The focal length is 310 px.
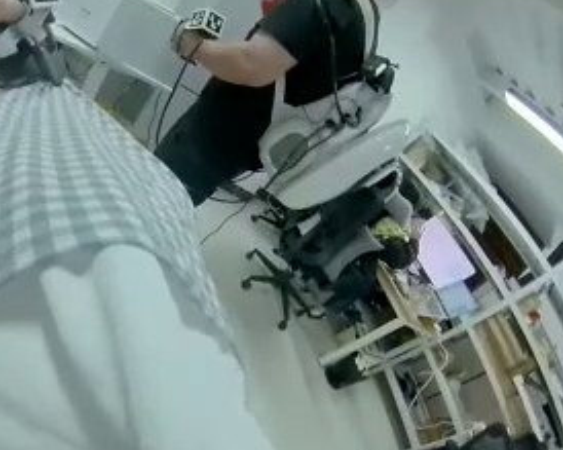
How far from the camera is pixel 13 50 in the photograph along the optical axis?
0.284 meters

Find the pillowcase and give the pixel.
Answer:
(5, 196)

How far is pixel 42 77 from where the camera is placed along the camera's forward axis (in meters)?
0.345

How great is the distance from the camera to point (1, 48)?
0.887ft

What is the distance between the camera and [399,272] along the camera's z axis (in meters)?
2.475

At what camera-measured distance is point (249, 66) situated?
0.787 m

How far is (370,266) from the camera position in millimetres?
2038

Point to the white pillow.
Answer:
[27, 387]
